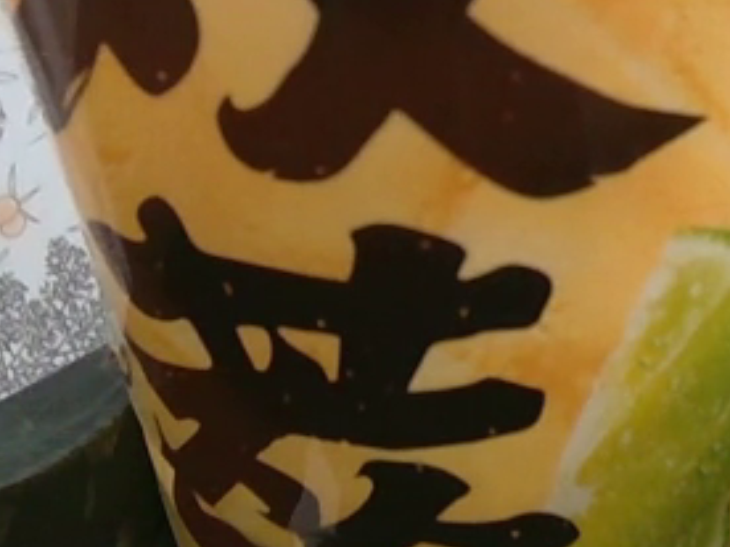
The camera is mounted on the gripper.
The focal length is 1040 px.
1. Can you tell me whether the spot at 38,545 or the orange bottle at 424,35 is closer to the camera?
The orange bottle at 424,35
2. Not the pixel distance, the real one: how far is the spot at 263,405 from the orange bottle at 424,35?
0.031 meters
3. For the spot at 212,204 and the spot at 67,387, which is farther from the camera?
The spot at 67,387
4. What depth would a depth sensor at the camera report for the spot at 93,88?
0.063 meters
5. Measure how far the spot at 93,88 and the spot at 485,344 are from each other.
0.029 meters
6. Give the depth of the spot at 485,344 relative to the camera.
0.066 meters
